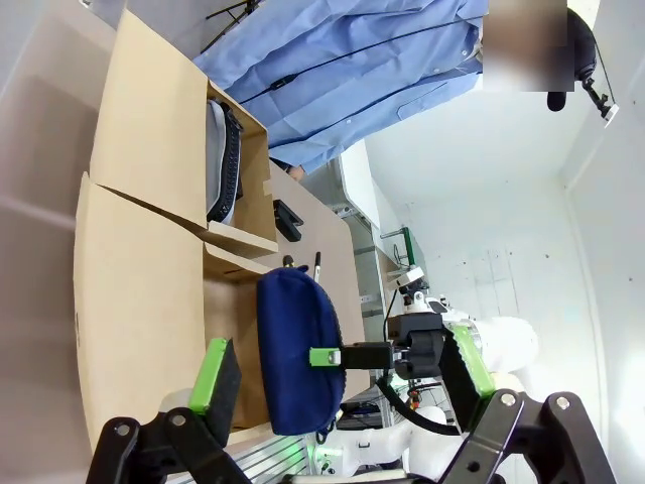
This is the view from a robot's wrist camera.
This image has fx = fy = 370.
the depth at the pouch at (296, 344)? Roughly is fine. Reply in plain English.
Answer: Depth: 0.44 m.
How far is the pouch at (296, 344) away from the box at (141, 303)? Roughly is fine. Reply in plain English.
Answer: Looks like 0.21 m.
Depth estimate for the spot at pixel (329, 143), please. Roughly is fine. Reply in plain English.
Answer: Somewhere near 0.92 m.
